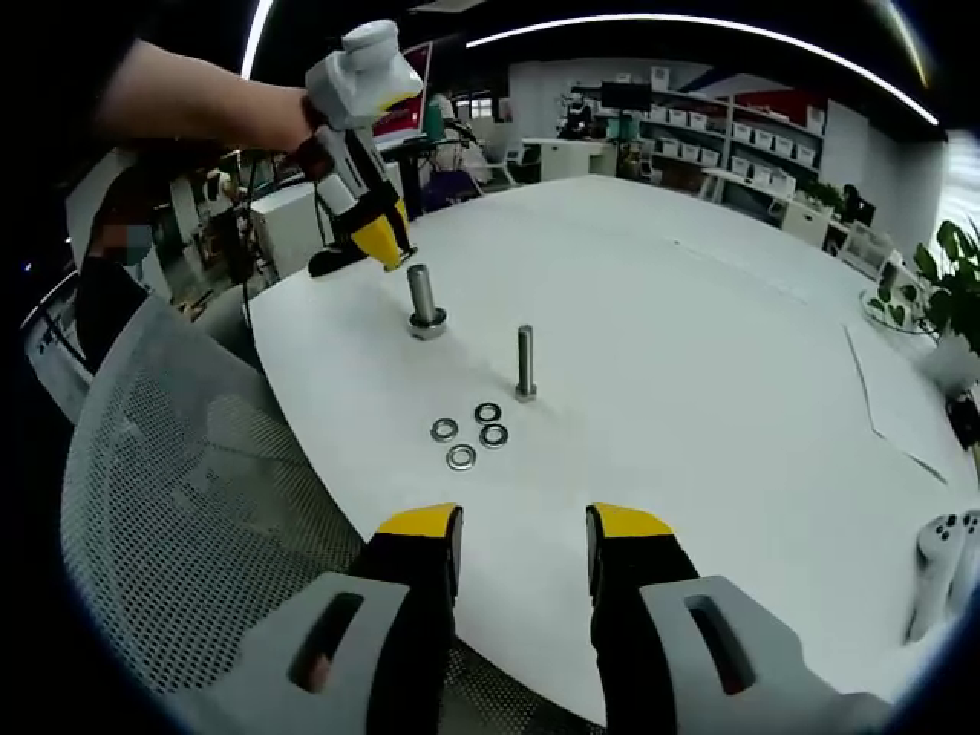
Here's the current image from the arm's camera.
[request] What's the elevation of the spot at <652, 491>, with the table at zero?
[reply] Its height is 0.0cm.
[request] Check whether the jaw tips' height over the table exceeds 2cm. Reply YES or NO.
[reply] YES
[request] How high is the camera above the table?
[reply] It's 18.0cm up.
